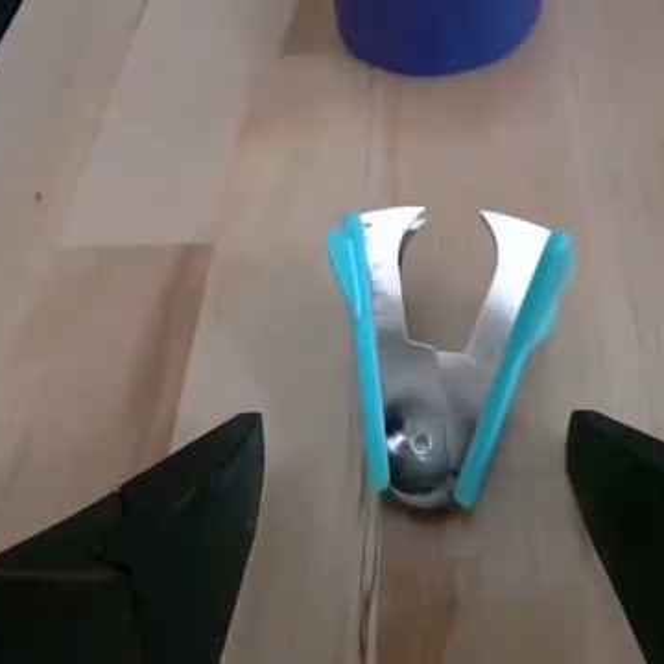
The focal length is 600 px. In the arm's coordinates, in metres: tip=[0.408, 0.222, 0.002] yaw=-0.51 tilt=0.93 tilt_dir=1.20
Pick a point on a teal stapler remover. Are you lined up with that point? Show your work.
Teal stapler remover: pixel (447, 360)
Going straight down, the gripper lands at: (428, 433)
Gap right in the image: about 0.004 m
Gap up in the image: about 0.013 m
Image right, in the arm's axes = (cos(yaw), sin(yaw)) = (cos(-0.51), sin(-0.51)) = (0.873, -0.488)
Image up, in the arm's axes = (-sin(yaw), cos(yaw)) = (0.488, 0.873)
Move = gap right * image right + gap up * image up = 0.004 * (0.873, -0.488) + 0.013 * (0.488, 0.873) = (0.010, 0.009) m
Target = tip + move = (0.408, 0.222) + (0.010, 0.009) = (0.418, 0.231) m
Distance to move = sqrt(0.010^2 + 0.009^2) = 0.013 m
Lined up (within 0.02 m)? 0.013 < 0.02, so yes
